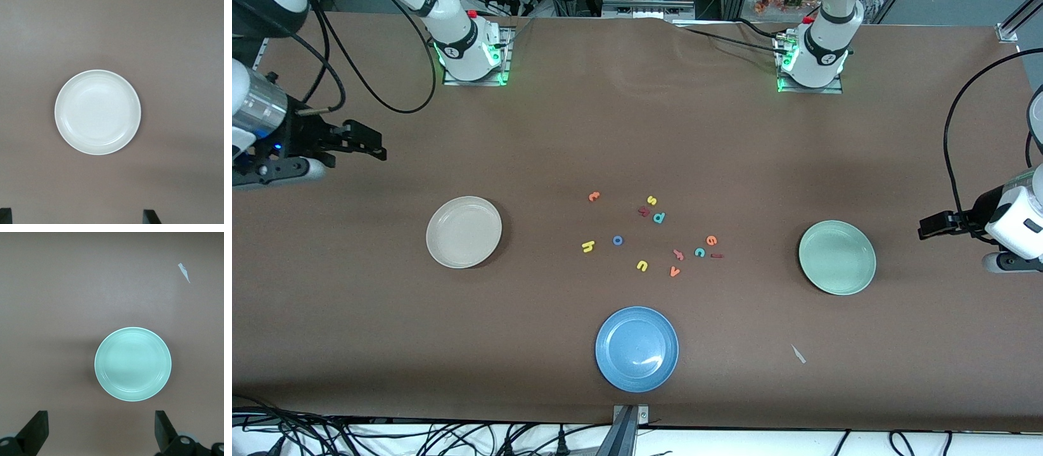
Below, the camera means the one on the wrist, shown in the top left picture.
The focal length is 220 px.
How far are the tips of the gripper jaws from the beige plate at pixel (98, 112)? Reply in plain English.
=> Distance from the fingertips to the beige plate at pixel (98, 112): 38.6 cm.
